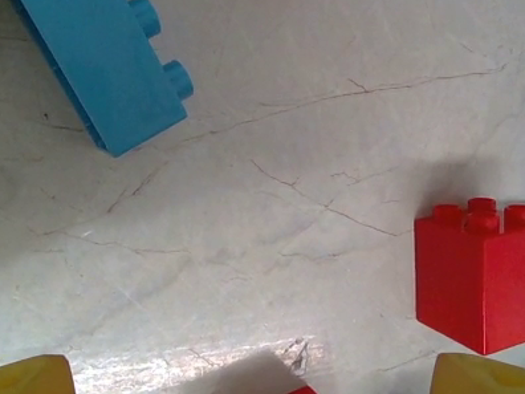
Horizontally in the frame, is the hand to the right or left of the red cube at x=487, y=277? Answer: left
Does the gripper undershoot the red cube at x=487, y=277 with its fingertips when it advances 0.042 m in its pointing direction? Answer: yes
